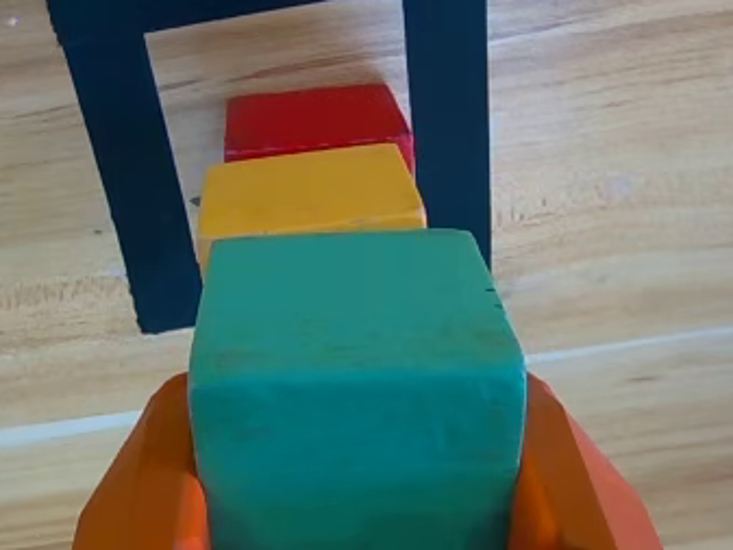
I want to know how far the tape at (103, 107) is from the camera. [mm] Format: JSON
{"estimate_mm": 214}
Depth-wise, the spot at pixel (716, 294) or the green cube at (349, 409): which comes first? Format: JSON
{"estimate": "green cube at (349, 409)"}
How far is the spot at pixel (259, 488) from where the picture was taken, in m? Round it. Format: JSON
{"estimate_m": 0.11}
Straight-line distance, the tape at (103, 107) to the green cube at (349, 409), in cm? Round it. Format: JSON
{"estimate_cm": 14}
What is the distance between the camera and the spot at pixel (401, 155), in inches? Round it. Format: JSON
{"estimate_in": 7}
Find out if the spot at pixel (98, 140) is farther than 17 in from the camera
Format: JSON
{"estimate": false}
